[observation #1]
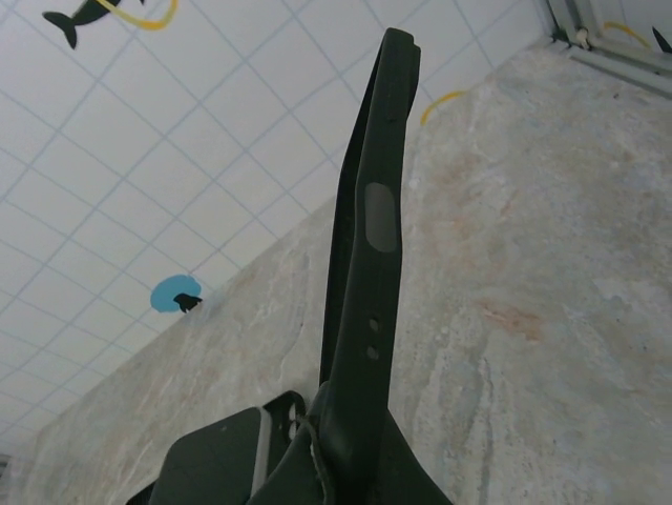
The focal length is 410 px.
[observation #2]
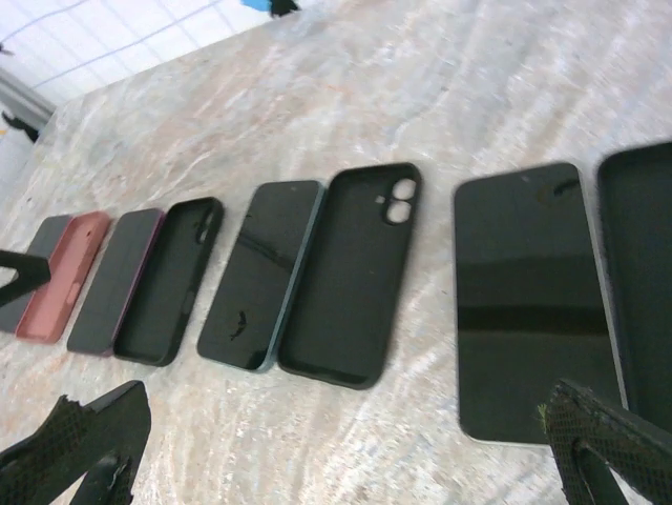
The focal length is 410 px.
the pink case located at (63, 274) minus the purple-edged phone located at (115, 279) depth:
6.4 cm.
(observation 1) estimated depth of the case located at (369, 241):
8.0 cm.
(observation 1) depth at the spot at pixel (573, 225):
29.1 cm.
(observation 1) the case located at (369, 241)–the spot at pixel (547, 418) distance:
4.6 cm.
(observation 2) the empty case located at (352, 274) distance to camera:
27.1 cm.
